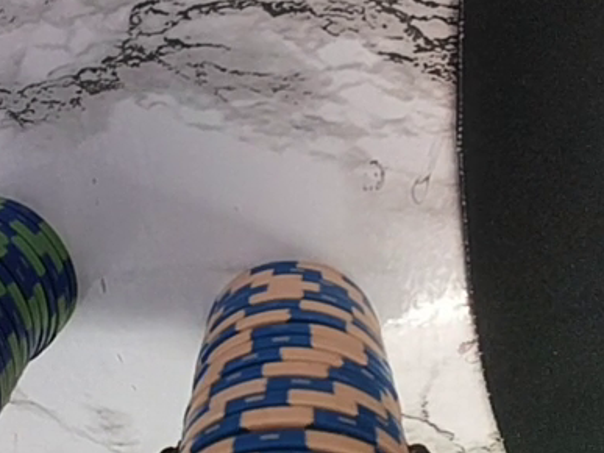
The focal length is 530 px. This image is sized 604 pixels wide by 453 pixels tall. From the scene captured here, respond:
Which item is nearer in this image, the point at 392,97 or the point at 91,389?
the point at 392,97

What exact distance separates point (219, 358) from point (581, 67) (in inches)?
3.58

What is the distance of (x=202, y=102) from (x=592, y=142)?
0.271 ft

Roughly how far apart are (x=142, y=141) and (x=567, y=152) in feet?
0.294

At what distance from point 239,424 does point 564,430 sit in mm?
105

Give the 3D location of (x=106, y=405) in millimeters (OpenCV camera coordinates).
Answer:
(-53, 49, 132)

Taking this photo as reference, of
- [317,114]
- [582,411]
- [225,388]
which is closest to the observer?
[225,388]

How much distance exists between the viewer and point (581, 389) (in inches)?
4.90

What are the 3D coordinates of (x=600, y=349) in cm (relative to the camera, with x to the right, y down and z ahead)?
(7.7, 3.2, 11.9)

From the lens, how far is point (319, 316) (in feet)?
0.314

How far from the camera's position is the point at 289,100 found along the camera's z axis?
102mm

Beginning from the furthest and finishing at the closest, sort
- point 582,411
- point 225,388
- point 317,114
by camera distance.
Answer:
1. point 582,411
2. point 317,114
3. point 225,388

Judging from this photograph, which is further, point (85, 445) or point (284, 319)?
point (85, 445)

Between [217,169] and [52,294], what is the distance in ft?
0.152

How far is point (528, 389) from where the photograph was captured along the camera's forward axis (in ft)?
0.407

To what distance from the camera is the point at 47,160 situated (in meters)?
0.107

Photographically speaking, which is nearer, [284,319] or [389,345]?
[284,319]

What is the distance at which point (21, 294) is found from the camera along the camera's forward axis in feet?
0.314

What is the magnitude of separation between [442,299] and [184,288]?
0.059 meters

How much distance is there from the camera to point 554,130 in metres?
0.100

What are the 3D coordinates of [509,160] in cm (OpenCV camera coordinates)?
(4.3, -1.3, 10.2)

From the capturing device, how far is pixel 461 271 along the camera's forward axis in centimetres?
11.4

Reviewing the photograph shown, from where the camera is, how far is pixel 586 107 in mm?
98
